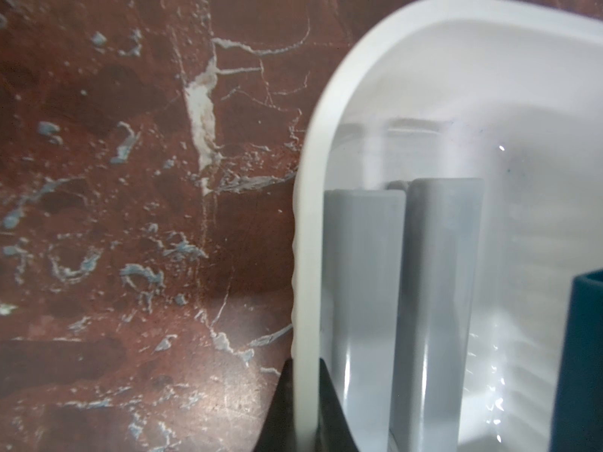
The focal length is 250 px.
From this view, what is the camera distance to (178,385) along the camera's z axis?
11.8 cm

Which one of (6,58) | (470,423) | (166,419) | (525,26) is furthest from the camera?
(470,423)

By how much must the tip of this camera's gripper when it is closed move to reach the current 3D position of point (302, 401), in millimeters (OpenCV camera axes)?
(0, -9, -32)

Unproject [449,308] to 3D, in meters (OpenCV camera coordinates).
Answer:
(0.063, 0.033, 0.107)

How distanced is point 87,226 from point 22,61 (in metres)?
0.06

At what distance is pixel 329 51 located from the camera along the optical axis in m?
0.12

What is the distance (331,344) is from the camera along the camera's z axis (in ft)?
0.32

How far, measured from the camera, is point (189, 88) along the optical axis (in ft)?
0.35

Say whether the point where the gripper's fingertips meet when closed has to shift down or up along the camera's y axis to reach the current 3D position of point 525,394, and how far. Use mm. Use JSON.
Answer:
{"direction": "down", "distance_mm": 47}

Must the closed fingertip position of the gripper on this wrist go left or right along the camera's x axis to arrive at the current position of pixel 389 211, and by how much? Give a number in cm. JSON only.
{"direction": "right", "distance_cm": 3.2}

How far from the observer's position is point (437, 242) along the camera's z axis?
102 millimetres

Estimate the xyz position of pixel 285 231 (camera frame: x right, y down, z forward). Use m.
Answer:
(-0.008, 0.002, 0.124)

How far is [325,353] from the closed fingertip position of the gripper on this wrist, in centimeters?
1.0

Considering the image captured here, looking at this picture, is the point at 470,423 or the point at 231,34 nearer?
the point at 231,34

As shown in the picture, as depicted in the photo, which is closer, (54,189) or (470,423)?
(54,189)

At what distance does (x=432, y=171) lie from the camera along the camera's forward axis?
0.14 metres

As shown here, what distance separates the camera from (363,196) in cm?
9.2

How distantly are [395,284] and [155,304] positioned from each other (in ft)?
0.34

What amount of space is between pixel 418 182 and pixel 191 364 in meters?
0.13

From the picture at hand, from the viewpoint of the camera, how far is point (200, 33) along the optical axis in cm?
10.7

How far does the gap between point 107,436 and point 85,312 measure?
5.5cm

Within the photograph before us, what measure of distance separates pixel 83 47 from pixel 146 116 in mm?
31

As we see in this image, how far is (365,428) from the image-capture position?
0.11 m

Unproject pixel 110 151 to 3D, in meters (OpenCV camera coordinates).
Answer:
(-0.078, -0.028, 0.103)

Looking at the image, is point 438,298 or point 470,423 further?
point 470,423

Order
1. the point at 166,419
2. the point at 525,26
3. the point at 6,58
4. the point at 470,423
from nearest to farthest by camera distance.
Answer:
the point at 525,26, the point at 6,58, the point at 166,419, the point at 470,423

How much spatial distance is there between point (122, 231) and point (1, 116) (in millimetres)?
55
